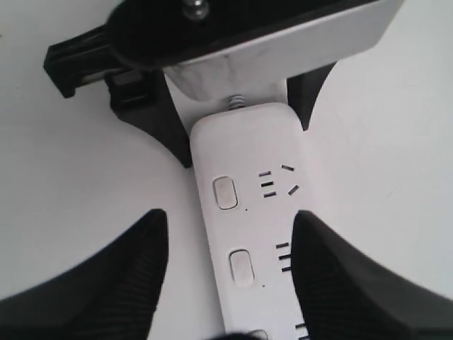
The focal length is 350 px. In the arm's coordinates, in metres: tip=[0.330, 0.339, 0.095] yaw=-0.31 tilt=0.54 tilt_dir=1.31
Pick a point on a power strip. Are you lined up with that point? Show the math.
Power strip: pixel (252, 183)
Going straight down, the gripper lands at: (228, 239)
Offset right in the image ≈ 0.013 m
Offset up in the image ≈ 0.031 m
Image right, in the arm's axes = (cos(yaw), sin(yaw)) = (cos(-0.31), sin(-0.31)) = (0.952, -0.305)
Image up, in the arm's axes = (-sin(yaw), cos(yaw)) = (0.305, 0.952)
Move = offset right * image right + offset up * image up = 0.013 * (0.952, -0.305) + 0.031 * (0.305, 0.952) = (0.022, 0.026) m
Goal = tip + move = (0.330, 0.339) + (0.022, 0.026) = (0.352, 0.365) m
Distance to move = sqrt(0.022^2 + 0.026^2) = 0.034 m
Lined up (within 0.02 m)? 0.034 >= 0.02, so no
